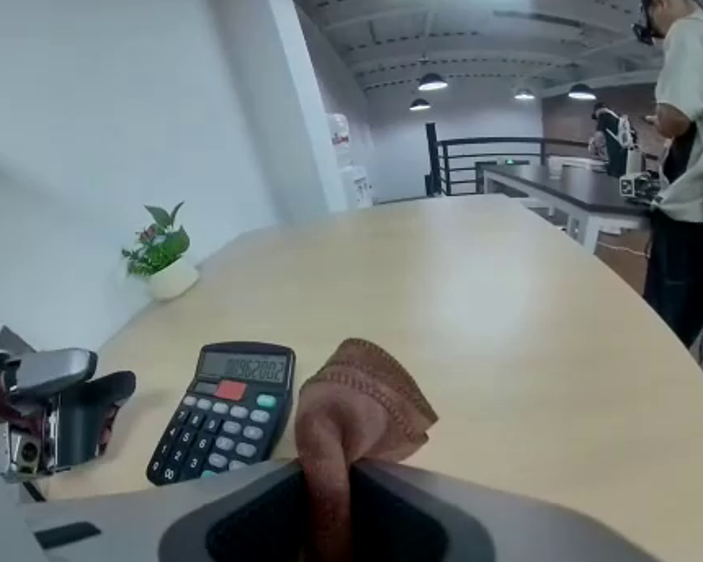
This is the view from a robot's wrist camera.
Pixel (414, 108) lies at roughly 566 centimeters from the camera.
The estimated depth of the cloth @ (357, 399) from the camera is 9 centimeters.
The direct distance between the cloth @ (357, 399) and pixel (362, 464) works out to 3 centimeters.
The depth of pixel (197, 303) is 47 centimeters.
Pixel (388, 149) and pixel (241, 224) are 626 centimeters apart.
